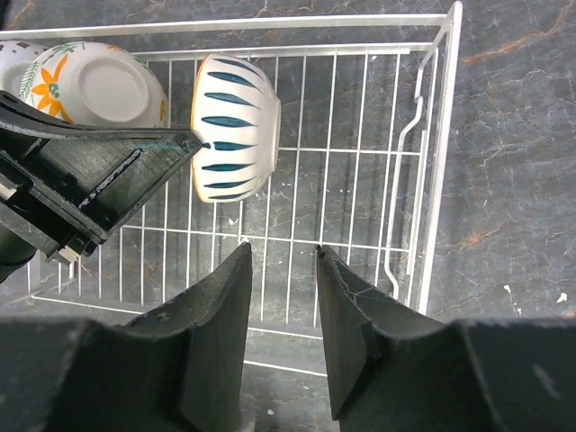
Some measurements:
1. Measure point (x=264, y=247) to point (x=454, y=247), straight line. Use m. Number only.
0.193
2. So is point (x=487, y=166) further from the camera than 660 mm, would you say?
no
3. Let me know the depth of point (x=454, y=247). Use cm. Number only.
34.2
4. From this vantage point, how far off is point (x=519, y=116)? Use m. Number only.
0.318
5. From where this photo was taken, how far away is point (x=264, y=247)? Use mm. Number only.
382
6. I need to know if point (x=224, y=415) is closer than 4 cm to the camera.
no
